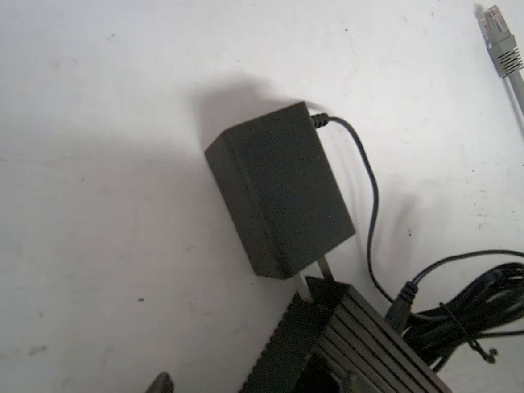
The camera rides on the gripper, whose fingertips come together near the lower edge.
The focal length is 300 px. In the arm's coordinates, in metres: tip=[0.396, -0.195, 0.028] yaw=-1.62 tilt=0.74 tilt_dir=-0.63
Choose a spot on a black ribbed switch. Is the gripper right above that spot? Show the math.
Black ribbed switch: pixel (362, 346)
Spot straight below the gripper: (230, 368)
Error right in the picture ≈ 0.034 m
Error up in the picture ≈ 0.011 m
Picture right, in the arm's axes = (cos(yaw), sin(yaw)) = (cos(-1.62), sin(-1.62)) = (-0.049, -0.999)
Picture up, in the arm's axes = (-sin(yaw), cos(yaw)) = (0.999, -0.049)
Move = error right × picture right + error up × picture up = 0.034 × (-0.049, -0.999) + 0.011 × (0.999, -0.049) = (0.009, -0.035) m
Goal = tip + move = (0.396, -0.195) + (0.009, -0.035) = (0.405, -0.230) m
Distance to move = √(0.009² + (-0.035)²) = 0.036 m
Lined up (within 0.02 m)? 0.036 ≥ 0.02, so no
